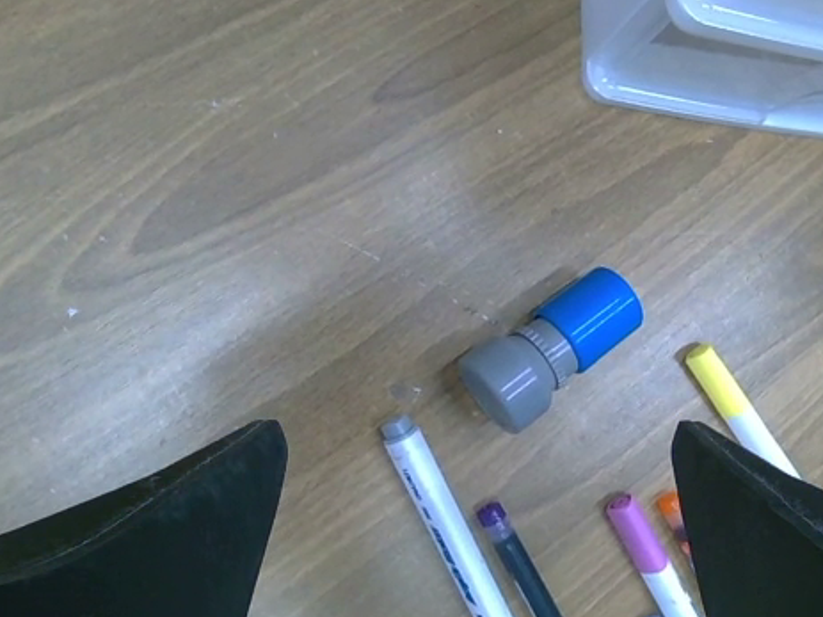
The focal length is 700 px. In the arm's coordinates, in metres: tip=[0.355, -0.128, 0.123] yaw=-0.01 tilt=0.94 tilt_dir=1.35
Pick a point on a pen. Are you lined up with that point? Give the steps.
Pen: pixel (407, 448)
Where the gripper would land if lowered vertically: (410, 414)
Offset right in the image ≈ -0.002 m
Offset up in the image ≈ -0.011 m
Image right, in the arm's axes = (cos(yaw), sin(yaw)) = (cos(-0.01), sin(-0.01)) = (1.000, -0.010)
Image up, in the arm's axes = (-sin(yaw), cos(yaw)) = (0.010, 1.000)
Move = offset right * image right + offset up * image up = -0.002 * (1.000, -0.010) + (-0.011) * (0.010, 1.000) = (-0.002, -0.011) m
Goal = tip + move = (0.355, -0.128) + (-0.002, -0.011) = (0.353, -0.139) m
Length of the move = sqrt((-0.002)^2 + (-0.011)^2) = 0.011 m
Lined up (within 0.02 m)? 0.011 < 0.02, so yes
